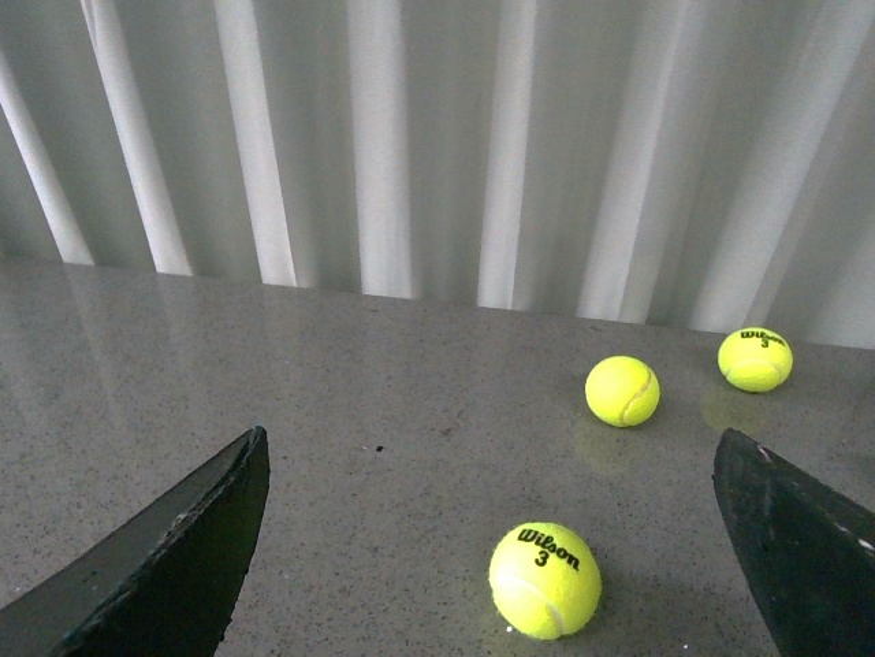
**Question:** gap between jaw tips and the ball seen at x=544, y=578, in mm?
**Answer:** 257

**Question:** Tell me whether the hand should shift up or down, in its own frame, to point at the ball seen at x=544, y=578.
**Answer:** down

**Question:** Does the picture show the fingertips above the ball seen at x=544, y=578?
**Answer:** yes

